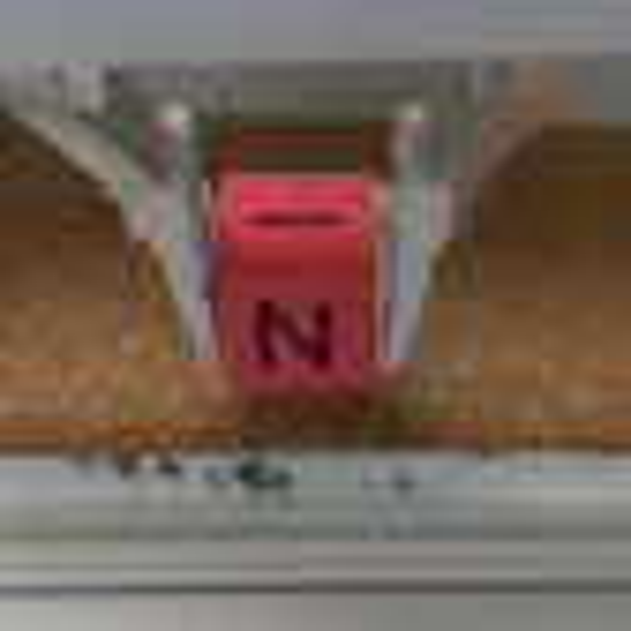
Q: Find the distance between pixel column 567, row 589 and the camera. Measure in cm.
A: 17.6
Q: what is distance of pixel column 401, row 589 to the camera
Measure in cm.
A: 17.4
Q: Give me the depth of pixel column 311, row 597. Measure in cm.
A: 17.1
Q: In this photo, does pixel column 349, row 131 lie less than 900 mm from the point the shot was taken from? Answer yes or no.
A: Yes
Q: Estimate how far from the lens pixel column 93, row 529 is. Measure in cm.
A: 18.5
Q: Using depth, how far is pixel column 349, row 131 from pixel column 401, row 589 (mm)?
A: 311
